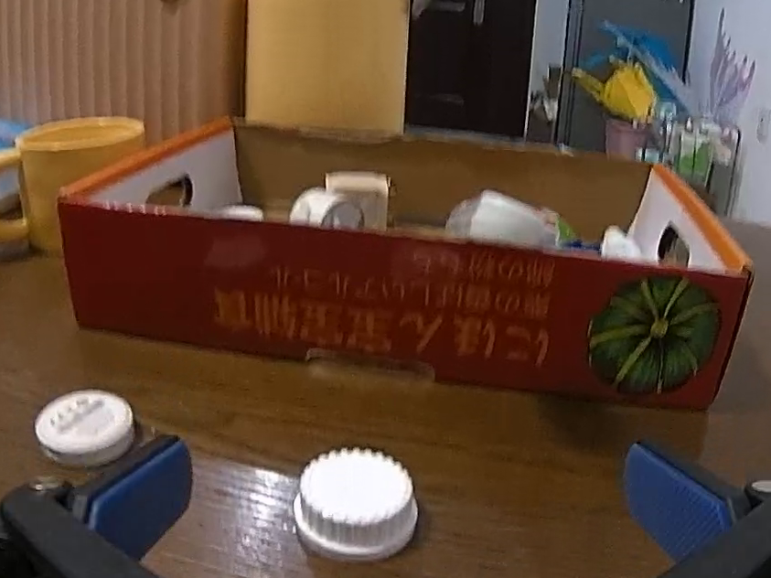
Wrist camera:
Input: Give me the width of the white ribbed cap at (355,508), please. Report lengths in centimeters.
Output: approximately 3.9 centimetres
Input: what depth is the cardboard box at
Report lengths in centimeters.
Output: approximately 28.3 centimetres
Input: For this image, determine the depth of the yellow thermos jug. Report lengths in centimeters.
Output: approximately 50.0 centimetres
